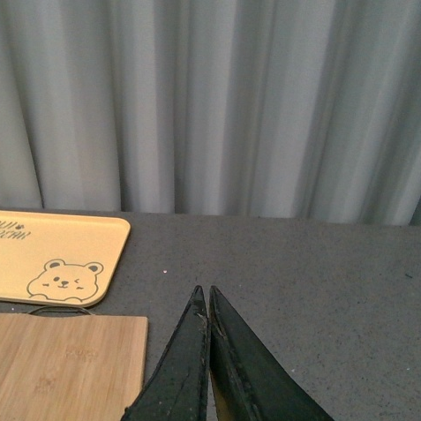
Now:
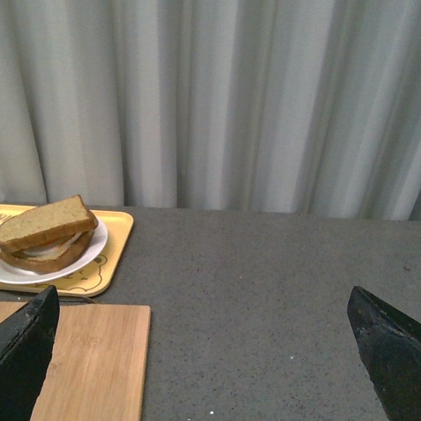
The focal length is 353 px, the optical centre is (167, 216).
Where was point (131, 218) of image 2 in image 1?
[128, 224]
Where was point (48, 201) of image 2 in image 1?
[43, 207]
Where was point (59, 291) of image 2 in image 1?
[54, 302]
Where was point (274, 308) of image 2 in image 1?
[275, 318]
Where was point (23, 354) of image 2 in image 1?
on the gripper
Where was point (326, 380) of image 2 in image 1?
[328, 395]
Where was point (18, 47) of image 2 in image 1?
[11, 50]
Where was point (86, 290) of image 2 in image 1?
[81, 300]
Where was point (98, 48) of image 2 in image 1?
[93, 52]
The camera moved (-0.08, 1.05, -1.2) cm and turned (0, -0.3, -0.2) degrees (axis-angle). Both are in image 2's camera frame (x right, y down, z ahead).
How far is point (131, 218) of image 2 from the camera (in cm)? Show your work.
In image 1: (128, 224)
Lens distortion: small
Corrected for the turn = (128, 224) rotated by (0, 0.3, 0.2) degrees = (130, 224)
Disparity in y = 224 − 218 = 6 px, too small to triangulate
Estimated depth ≈ 66.1 cm
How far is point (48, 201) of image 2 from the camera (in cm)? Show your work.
In image 1: (43, 207)
Lens distortion: small
Corrected for the turn = (43, 207) rotated by (0, 0.3, 0.2) degrees = (45, 207)
Disparity in y = 207 − 201 = 6 px, too small to triangulate
Estimated depth ≈ 74.9 cm
